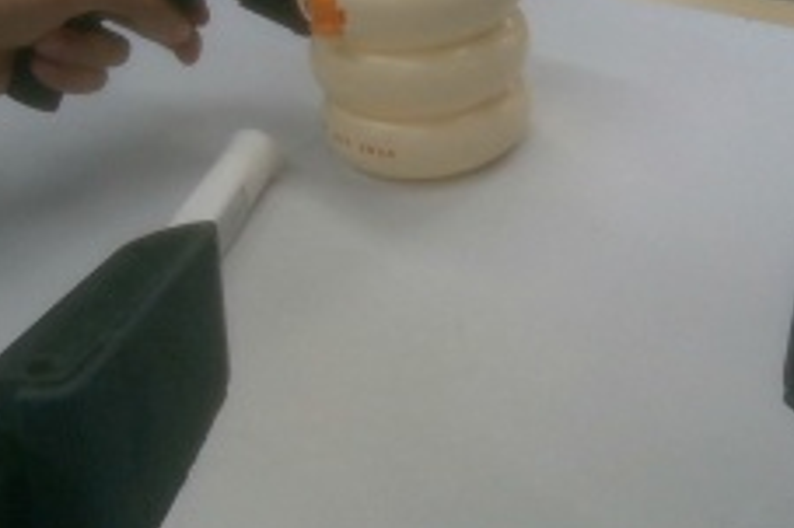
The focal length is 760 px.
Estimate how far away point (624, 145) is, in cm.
36.4
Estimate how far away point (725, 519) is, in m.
0.205
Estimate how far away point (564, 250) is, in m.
0.304
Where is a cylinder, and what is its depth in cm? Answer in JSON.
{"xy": [229, 187], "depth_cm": 32.8}
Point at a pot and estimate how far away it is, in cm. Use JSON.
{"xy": [421, 50], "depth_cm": 31.0}
